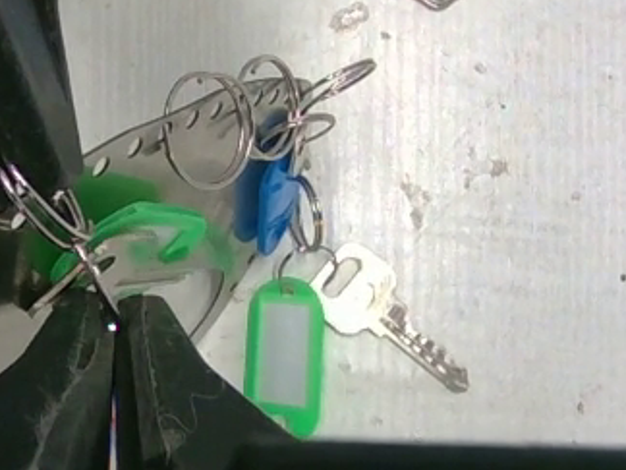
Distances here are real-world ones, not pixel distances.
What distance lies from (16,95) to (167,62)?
16.1cm

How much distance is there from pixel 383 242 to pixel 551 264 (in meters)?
0.048

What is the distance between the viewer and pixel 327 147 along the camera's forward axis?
0.261m

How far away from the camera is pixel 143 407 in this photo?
9.2cm

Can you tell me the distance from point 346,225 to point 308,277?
19 millimetres

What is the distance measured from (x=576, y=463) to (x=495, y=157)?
0.233m

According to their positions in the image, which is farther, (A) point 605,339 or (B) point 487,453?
(A) point 605,339

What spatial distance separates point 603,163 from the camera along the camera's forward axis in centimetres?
26.8

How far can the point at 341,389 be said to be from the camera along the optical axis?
256 mm

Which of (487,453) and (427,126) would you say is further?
(427,126)

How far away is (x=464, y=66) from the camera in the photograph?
0.266 metres

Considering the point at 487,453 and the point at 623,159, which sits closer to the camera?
the point at 487,453

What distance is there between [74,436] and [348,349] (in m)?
0.176

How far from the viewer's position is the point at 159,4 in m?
0.259

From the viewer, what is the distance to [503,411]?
260mm

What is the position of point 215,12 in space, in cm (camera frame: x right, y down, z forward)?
(-3.1, -7.0, 26.1)

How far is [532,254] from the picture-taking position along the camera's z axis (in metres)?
0.264

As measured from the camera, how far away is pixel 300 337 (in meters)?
0.255

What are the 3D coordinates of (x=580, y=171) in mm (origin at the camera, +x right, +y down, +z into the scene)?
(76, -19, 267)

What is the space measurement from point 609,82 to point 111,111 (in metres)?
0.149

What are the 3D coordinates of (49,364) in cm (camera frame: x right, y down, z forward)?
(-3.3, 1.6, 10.2)
